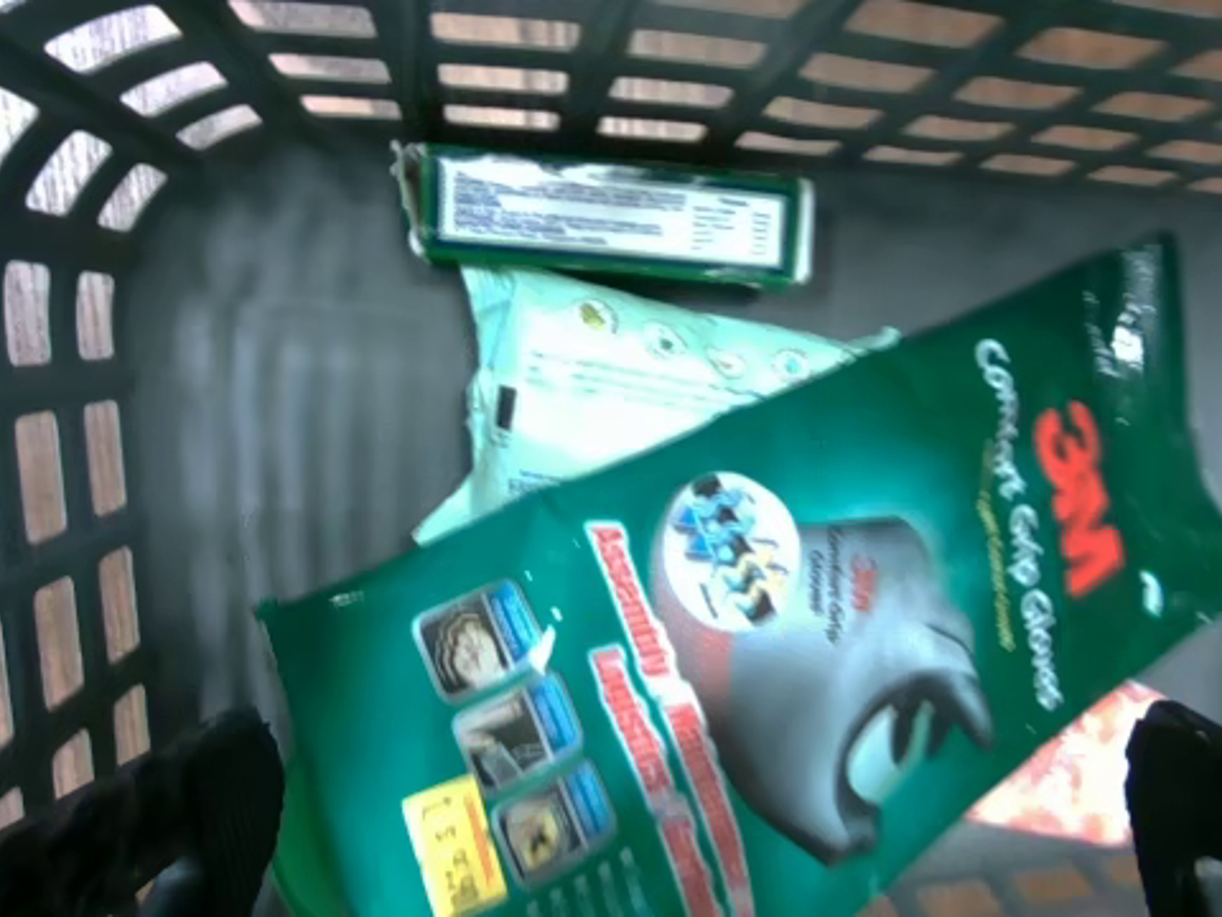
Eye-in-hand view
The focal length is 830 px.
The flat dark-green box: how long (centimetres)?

approximately 9.8cm

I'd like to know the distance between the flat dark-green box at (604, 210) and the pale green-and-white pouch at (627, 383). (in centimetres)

approximately 4.2cm

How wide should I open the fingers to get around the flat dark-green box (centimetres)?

approximately 2.5cm

